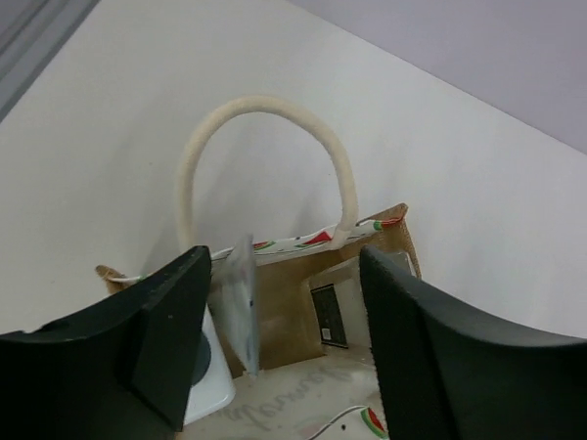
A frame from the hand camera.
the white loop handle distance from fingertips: 0.098 m
